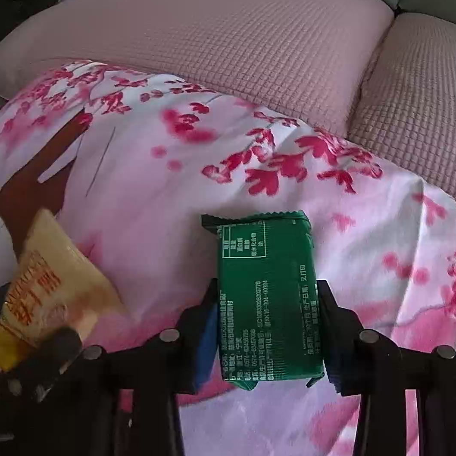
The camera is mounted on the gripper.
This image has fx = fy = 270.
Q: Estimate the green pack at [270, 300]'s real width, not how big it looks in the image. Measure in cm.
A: Approximately 4.0 centimeters.
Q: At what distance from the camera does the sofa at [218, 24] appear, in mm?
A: Close to 260 millimeters.
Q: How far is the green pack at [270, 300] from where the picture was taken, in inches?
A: 4.0 inches from the camera.
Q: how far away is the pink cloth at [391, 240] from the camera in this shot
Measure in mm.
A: Depth: 133 millimeters.
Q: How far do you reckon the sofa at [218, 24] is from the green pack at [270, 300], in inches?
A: roughly 12.5 inches
